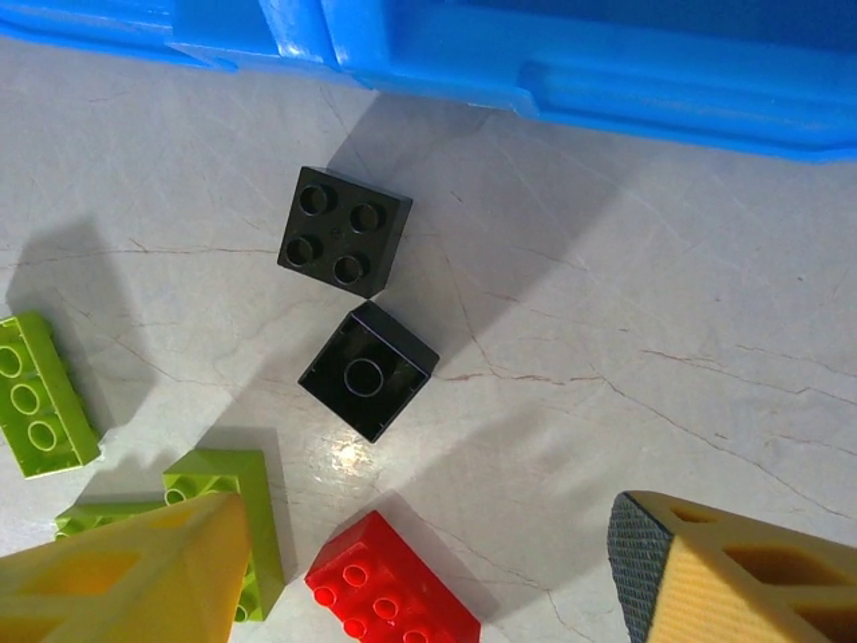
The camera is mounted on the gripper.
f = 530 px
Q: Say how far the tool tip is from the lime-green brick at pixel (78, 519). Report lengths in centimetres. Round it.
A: About 20 centimetres.
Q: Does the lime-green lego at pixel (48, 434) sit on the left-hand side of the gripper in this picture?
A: Yes.
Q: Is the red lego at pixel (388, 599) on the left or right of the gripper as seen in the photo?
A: Left.
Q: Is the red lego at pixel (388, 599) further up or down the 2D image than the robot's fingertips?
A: The red lego at pixel (388, 599) is further down in the 2D image.
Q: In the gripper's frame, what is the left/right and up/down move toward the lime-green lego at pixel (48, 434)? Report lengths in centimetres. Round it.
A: Left by 16 centimetres, down by 6 centimetres.
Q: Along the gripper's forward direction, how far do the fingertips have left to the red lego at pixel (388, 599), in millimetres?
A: About 54 millimetres.
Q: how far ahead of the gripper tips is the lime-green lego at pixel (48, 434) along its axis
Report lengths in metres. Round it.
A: About 0.10 metres.
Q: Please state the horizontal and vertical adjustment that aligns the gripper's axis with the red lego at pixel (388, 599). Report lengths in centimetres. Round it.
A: Left by 1 centimetre, down by 10 centimetres.
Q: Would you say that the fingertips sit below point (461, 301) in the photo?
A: Yes.
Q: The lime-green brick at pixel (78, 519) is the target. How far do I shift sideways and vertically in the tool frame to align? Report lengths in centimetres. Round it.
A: Left by 15 centimetres, down by 10 centimetres.
